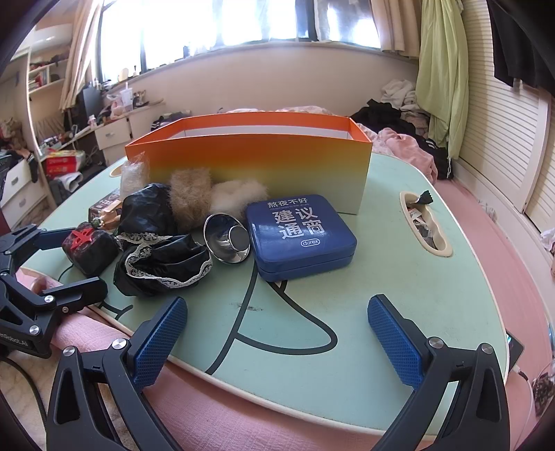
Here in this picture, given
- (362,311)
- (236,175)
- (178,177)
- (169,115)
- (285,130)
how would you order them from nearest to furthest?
1. (362,311)
2. (178,177)
3. (236,175)
4. (285,130)
5. (169,115)

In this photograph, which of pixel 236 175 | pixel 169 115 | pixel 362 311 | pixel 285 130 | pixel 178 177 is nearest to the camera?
pixel 362 311

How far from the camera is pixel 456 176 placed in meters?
0.74

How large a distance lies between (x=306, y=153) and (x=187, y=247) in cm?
11.0

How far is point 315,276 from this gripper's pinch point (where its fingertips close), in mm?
27

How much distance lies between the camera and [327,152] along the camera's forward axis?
0.15 meters

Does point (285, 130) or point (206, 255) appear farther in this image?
point (285, 130)

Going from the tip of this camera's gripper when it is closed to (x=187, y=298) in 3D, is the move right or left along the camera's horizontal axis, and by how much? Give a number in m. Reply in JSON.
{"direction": "left", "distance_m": 0.057}

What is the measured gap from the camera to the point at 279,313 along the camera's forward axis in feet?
0.38

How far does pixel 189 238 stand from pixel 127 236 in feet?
0.15

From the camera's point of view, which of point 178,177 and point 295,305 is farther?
point 178,177

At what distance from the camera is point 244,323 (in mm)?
111

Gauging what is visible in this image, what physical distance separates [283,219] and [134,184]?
0.460 feet

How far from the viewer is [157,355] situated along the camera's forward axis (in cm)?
6.9

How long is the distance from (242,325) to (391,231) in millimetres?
145

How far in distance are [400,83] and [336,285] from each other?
1.38 m

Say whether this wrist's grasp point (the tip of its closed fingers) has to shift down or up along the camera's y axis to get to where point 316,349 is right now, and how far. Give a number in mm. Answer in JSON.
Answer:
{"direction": "down", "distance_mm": 22}

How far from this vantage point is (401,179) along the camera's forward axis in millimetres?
256

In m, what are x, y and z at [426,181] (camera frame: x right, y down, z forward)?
(0.225, -0.082, 0.259)

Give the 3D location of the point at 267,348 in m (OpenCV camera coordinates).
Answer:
(-0.005, 0.058, 0.100)

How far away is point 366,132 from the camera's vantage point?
580 mm

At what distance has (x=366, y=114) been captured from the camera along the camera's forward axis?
0.96 metres

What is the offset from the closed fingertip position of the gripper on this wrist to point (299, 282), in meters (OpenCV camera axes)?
(0.013, -0.008, 0.004)

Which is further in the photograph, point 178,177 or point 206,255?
point 178,177

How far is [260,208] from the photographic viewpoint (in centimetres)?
15.8

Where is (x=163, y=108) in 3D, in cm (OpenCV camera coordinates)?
(-84.7, -95.4, 123.6)

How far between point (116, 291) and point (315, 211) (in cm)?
16.1
